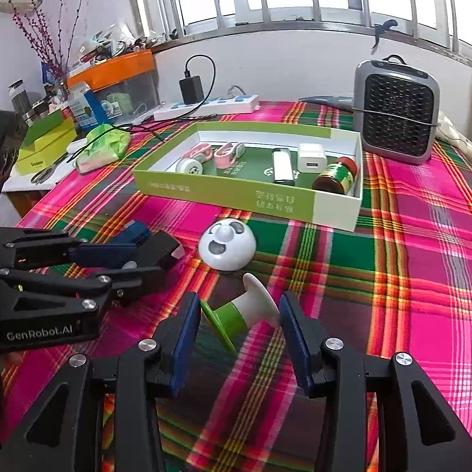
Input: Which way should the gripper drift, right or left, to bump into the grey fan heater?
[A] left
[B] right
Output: [B]
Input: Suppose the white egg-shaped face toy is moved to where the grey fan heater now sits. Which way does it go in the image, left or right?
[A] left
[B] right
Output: [B]
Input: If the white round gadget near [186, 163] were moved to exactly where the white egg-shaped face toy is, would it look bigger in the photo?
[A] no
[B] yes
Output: [B]
